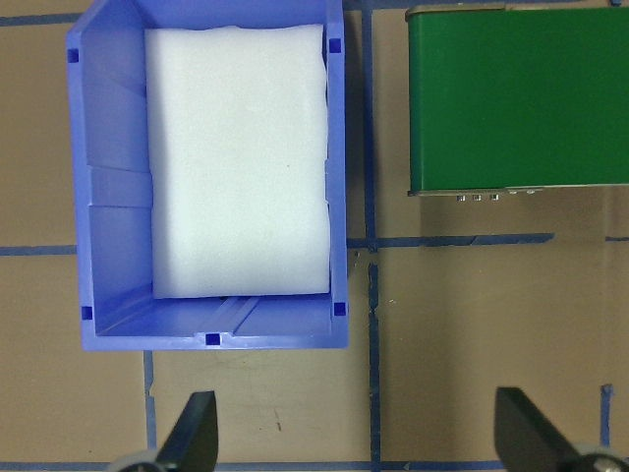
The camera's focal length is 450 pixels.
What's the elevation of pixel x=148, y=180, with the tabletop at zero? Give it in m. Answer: about 0.041 m
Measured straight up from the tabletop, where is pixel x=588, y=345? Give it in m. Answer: about 0.000 m
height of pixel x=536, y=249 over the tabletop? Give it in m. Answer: about 0.000 m
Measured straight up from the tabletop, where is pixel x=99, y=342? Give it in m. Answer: about 0.136 m
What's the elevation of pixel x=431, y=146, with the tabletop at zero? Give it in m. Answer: about 0.066 m
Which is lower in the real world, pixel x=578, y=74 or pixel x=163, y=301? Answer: pixel x=163, y=301
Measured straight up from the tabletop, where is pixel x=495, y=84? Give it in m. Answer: about 0.066 m
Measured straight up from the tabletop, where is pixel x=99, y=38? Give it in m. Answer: about 0.109 m
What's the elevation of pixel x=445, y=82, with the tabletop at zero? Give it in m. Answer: about 0.066 m
